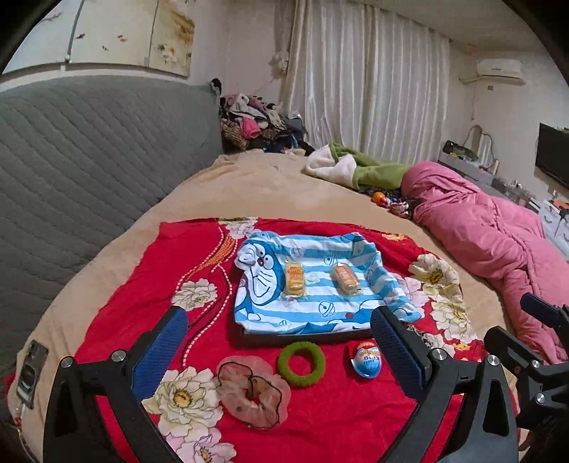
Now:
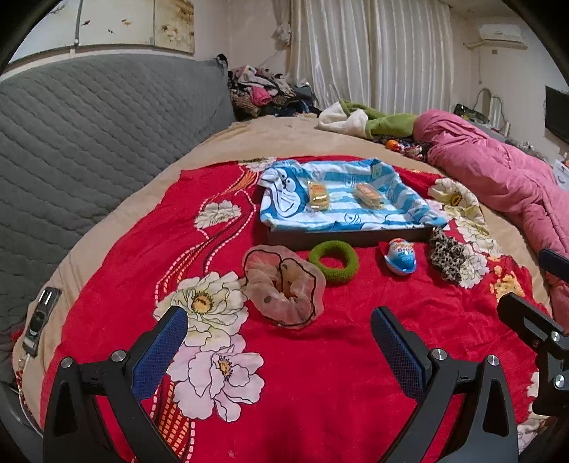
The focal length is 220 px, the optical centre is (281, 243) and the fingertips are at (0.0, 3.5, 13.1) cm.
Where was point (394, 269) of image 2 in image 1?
[358, 373]
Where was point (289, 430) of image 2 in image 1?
out of view
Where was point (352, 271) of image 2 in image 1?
[318, 378]
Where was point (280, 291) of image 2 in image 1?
[250, 399]
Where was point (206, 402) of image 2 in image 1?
out of view
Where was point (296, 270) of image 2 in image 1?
[265, 385]
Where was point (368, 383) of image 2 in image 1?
out of view
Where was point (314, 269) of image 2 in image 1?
[281, 384]
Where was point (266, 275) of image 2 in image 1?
[238, 386]
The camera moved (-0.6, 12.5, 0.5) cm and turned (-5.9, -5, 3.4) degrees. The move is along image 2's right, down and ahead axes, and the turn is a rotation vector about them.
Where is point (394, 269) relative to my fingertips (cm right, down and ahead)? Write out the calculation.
In image 1: (358, 373)
Lens distortion: too large to triangulate
Depth by eye ≈ 28.2 cm
Right of the camera ≈ 16.0 cm
Down from the camera ≈ 3.6 cm
Offset = (right, down, depth) - fingertips = (16.0, 3.6, 28.2) - (0.0, 3.5, 13.1) = (16.0, 0.1, 15.1) cm
Would the fingertips close on that exact spot? no
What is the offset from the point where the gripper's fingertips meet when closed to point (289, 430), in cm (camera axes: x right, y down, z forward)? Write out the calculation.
In image 1: out of view, so can't triangulate
Depth by eye ≈ 14.4 cm
Right of the camera ≈ 0.7 cm
Down from the camera ≈ 16.6 cm
Offset = (right, down, depth) - fingertips = (0.7, 16.6, 14.4) - (0.0, 3.5, 13.1) = (0.7, 13.1, 1.3) cm
Would the fingertips close on that exact spot? no
